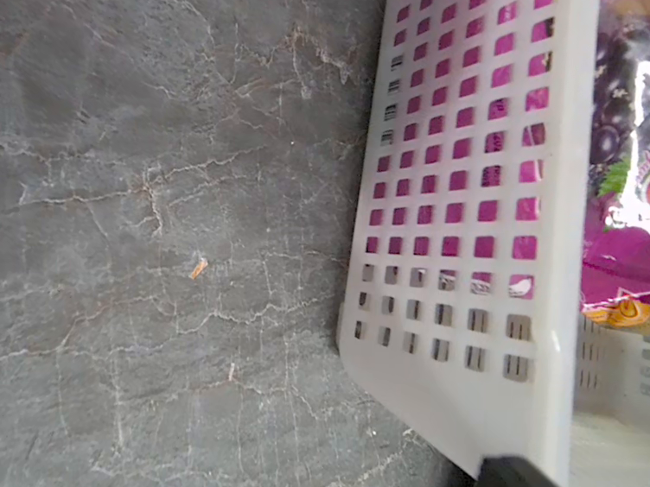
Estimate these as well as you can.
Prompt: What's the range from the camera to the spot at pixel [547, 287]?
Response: roughly 162 millimeters

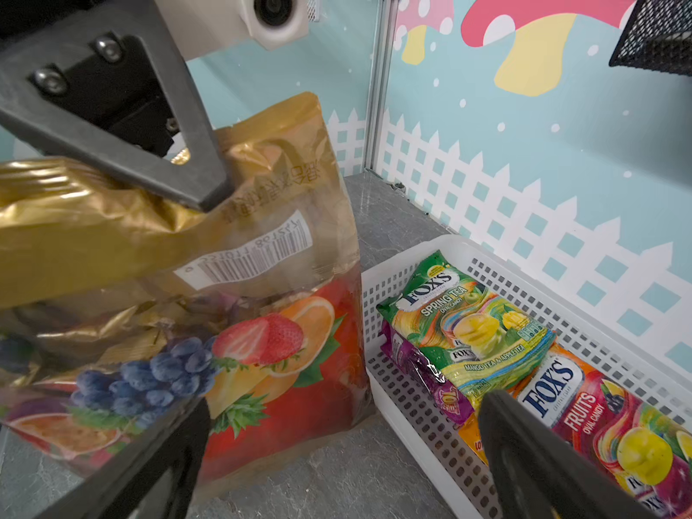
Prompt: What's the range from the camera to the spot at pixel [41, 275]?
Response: roughly 97 millimeters

